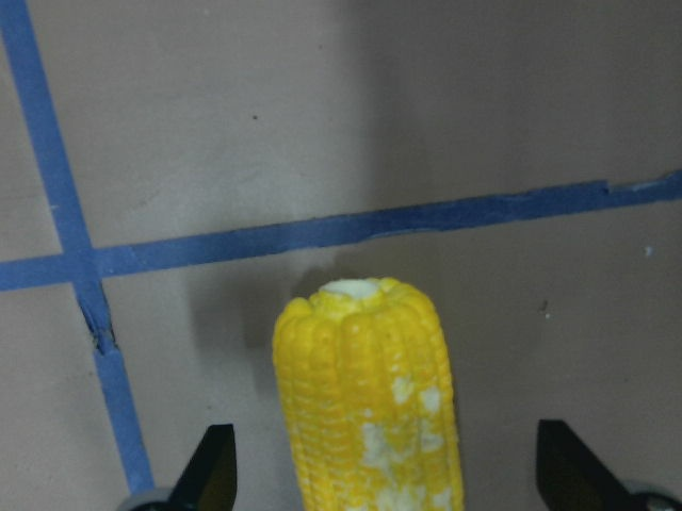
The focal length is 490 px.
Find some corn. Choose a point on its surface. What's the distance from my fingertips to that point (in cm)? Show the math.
Where the fingertips would meet: at (382, 434), depth: about 16.0 cm
Corn: at (360, 353), depth: about 12.8 cm
Ahead = object depth - fingertip depth = 12.8 - 16.0 = -3.2 cm
Right of the fingertips: about -0.8 cm
Down from the fingertips: about -3.2 cm
Total distance = sqrt(ahead^2 + right^2 + down^2) = sqrt((-3.2)^2 + (-0.8)^2 + (-3.2)^2) = 4.6 cm
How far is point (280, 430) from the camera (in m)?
0.181
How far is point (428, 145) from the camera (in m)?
0.158
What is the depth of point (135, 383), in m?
0.175
